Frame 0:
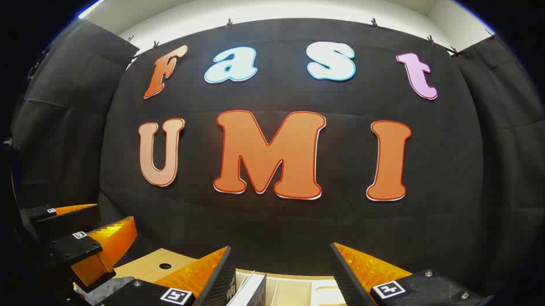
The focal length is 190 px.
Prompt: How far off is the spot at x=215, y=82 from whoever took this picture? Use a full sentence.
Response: From the viewpoint of this photo, the spot at x=215, y=82 is 25.0 in away.

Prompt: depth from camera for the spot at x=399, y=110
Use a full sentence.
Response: The spot at x=399, y=110 lies at roughly 20.3 in from the camera.

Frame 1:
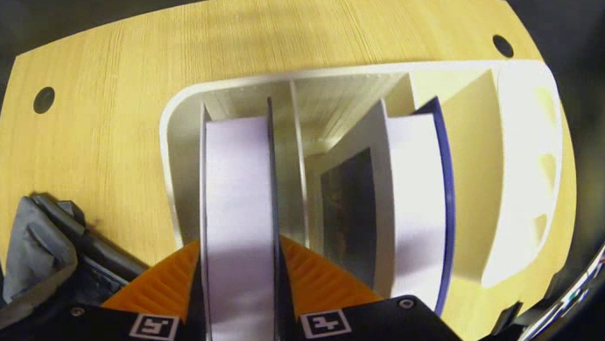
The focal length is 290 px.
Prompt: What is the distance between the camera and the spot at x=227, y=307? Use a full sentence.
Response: Relative to the camera, the spot at x=227, y=307 sits at a depth of 4.6 in.

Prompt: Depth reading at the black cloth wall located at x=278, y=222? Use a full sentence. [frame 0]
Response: Relative to the camera, the black cloth wall located at x=278, y=222 sits at a depth of 22.2 in.

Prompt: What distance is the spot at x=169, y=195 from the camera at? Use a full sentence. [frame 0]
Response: The spot at x=169, y=195 is at a depth of 25.4 in.

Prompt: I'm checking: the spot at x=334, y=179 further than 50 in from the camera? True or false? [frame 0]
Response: False

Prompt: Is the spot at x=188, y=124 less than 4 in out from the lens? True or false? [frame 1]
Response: False

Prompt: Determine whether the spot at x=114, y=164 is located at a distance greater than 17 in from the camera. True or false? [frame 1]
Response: False

